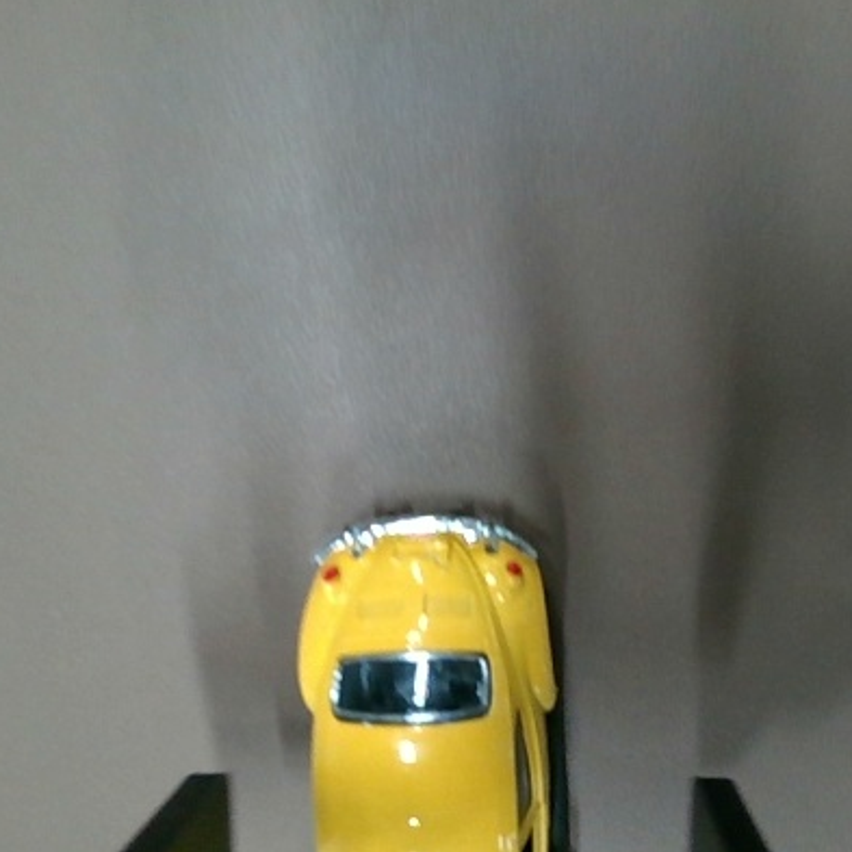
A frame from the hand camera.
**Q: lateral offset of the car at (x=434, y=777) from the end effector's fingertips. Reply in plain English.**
The arm's lateral step to align the jaws with the car at (x=434, y=777) is 0.1 inches to the left.

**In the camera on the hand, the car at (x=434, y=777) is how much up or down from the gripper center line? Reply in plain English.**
On the wrist cam picture, the car at (x=434, y=777) is away from where the fingers aim, vertically, by 0.6 inches up.

